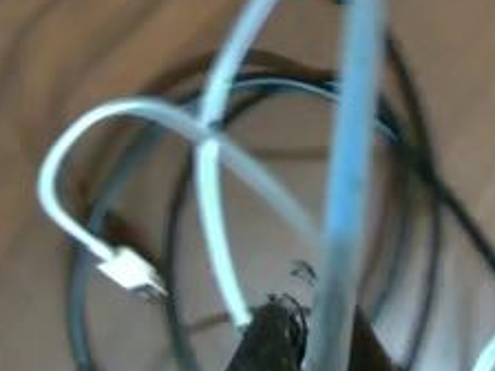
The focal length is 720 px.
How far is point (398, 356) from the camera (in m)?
0.27
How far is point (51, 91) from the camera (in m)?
0.24
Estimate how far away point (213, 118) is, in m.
0.25
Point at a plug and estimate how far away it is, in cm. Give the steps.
Position in the image: (129, 266)
Opposite edges: (112, 257), (162, 294)
Apparent size = sqrt((162 - 112)**2 + (294 - 257)**2) = 62 px
True size ~ 2.2 cm
Depth = focal length * true size / apparent size = 720 * 2.2 / 62 = 25.5 cm
